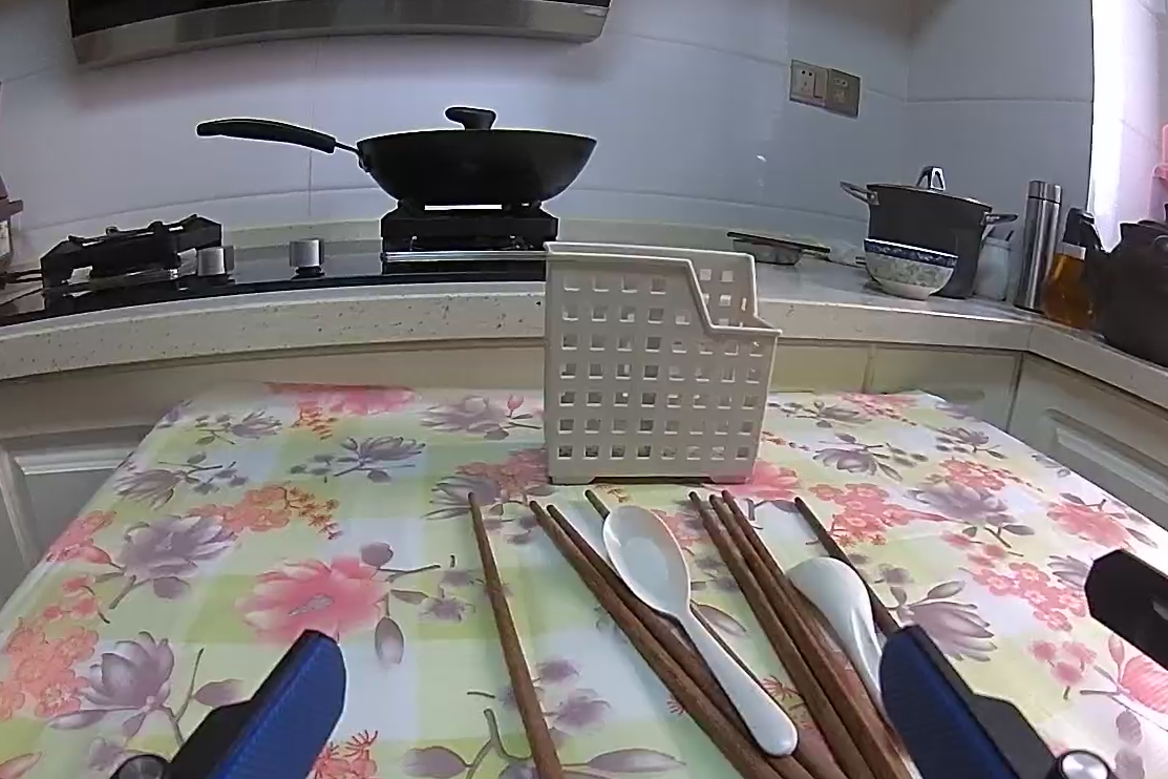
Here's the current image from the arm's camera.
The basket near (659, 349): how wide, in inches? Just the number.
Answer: 5.7
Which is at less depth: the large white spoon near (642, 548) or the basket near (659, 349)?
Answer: large white spoon
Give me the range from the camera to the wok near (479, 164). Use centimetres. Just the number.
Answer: 67.1
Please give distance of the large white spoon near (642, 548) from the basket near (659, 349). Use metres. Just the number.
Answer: 0.134
